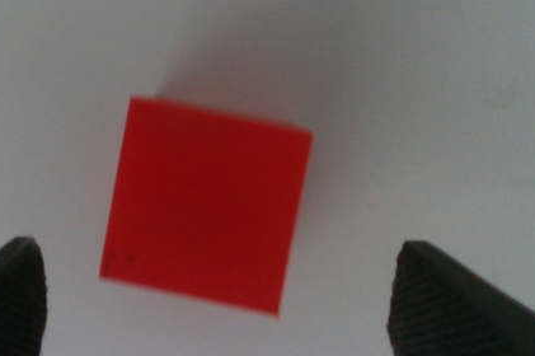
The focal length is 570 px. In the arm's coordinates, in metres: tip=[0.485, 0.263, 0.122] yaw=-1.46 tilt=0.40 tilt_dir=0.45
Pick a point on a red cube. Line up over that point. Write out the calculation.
Red cube: pixel (210, 173)
Going straight down, the gripper lands at: (229, 249)
Error right in the picture ~ -0.005 m
Error up in the picture ~ 0.020 m
Picture right, in the arm's axes = (cos(yaw), sin(yaw)) = (cos(-1.46), sin(-1.46)) = (0.111, -0.994)
Picture up, in the arm's axes = (-sin(yaw), cos(yaw)) = (0.994, 0.111)
Move = error right * picture right + error up * picture up = -0.005 * (0.111, -0.994) + 0.020 * (0.994, 0.111) = (0.019, 0.007) m
Target = tip + move = (0.485, 0.263) + (0.019, 0.007) = (0.504, 0.270) m
Length of the move = sqrt(0.019**2 + 0.007**2) = 0.02025 m
Lined up before moving (within 0.02 m)? 0.02025 >= 0.02, so no
